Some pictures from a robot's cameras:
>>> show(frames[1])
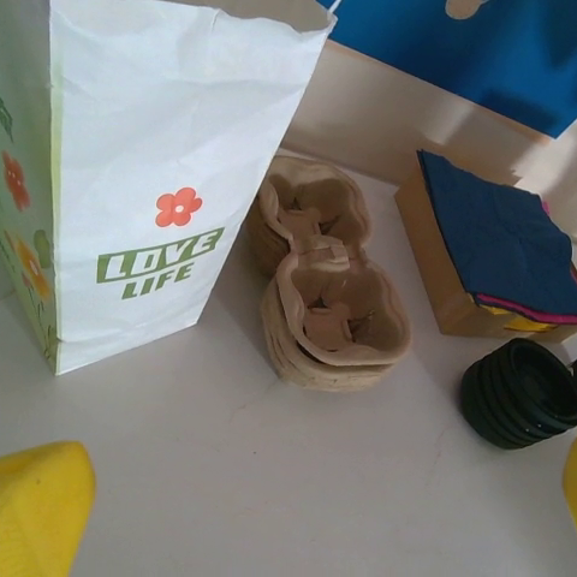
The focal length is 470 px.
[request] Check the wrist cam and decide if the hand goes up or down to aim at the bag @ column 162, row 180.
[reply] up
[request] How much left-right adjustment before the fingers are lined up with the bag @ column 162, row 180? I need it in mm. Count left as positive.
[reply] 75
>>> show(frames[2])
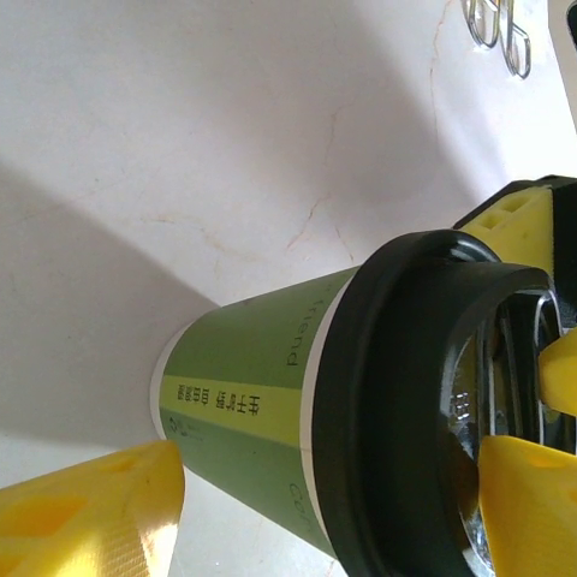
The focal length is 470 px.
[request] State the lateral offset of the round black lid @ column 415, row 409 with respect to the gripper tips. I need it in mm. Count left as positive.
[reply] -15
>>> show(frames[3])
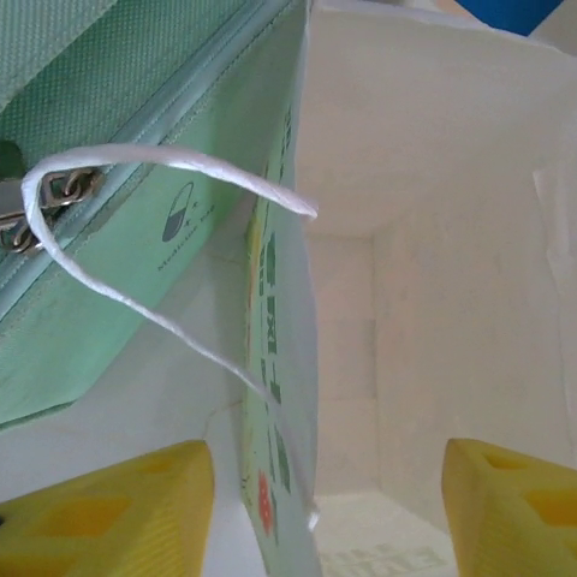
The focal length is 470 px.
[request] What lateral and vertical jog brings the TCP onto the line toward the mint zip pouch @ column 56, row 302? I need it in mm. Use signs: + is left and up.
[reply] [88, 1]
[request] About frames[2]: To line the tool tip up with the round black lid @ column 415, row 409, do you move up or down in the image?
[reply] up
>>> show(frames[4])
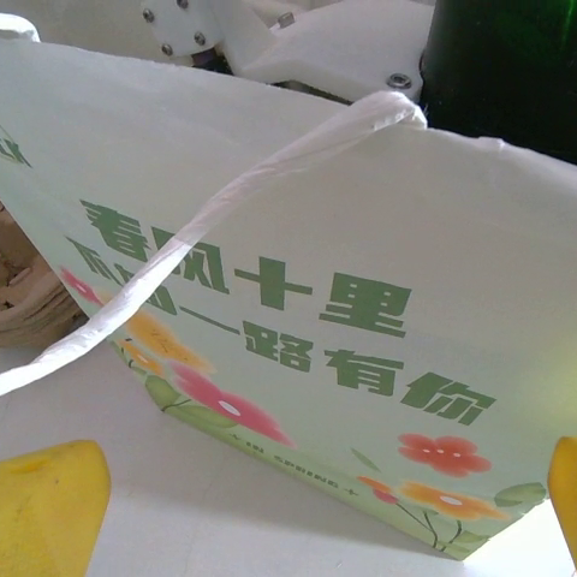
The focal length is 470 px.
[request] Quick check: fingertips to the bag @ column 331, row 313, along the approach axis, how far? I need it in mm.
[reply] 29
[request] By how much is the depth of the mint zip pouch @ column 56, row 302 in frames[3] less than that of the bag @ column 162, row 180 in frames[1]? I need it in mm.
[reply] 64
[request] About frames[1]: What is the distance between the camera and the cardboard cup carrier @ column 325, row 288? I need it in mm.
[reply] 397
